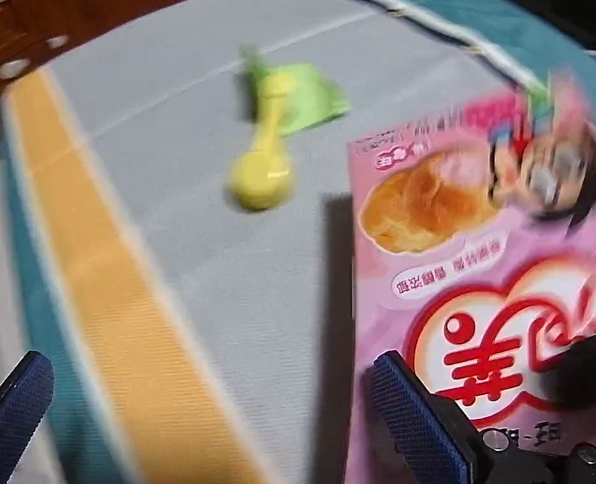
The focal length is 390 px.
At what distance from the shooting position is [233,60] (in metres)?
0.291

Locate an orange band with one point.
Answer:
(130, 295)

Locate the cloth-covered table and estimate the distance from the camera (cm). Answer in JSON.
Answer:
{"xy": [207, 244], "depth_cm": 19.5}

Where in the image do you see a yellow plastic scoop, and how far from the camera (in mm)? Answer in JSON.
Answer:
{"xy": [262, 167], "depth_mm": 202}

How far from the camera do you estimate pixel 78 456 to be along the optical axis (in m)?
0.134

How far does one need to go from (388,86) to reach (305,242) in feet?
0.482

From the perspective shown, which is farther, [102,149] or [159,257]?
[102,149]

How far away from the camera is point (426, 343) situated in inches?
4.75

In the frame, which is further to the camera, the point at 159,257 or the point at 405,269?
the point at 159,257

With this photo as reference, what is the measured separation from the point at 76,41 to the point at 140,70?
0.847 metres

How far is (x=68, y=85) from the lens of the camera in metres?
0.295

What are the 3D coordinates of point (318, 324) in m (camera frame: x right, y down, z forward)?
(0.010, 0.036, 0.171)

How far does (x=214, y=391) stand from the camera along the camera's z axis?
0.155 m

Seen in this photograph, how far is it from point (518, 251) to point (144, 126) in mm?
238

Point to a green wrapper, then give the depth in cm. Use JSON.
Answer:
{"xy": [309, 103], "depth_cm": 25.2}

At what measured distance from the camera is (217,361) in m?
0.162

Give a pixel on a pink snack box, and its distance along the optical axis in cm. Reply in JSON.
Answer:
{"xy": [501, 282], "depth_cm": 12.2}

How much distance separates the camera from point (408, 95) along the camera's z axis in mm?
260

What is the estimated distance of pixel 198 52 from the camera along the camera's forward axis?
0.997 ft

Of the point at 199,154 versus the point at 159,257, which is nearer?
the point at 159,257

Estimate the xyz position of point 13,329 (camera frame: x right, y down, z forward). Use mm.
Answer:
(-584, 186, 646)

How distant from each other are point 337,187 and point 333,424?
4.82 inches
